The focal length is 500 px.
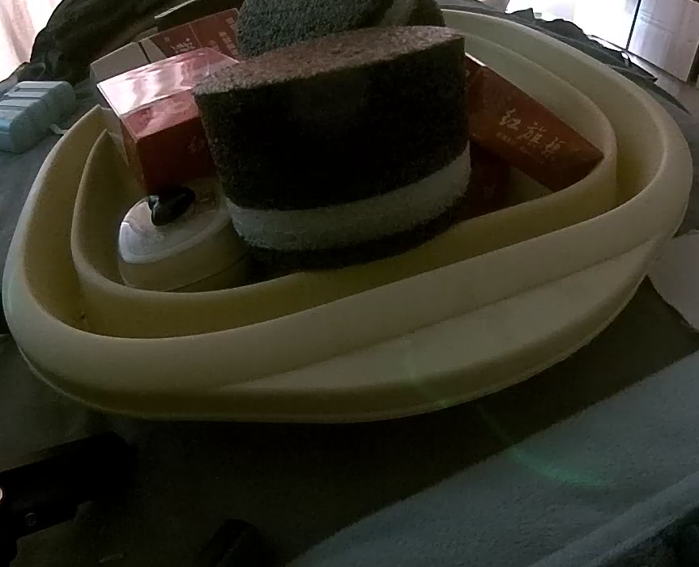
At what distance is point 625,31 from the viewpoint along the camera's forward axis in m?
1.796

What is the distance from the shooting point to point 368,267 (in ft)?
0.391

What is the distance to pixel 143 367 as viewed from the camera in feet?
0.331

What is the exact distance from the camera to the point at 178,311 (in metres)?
0.122

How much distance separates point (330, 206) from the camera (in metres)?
0.114

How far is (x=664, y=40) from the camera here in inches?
62.95

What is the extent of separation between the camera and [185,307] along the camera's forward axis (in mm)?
121
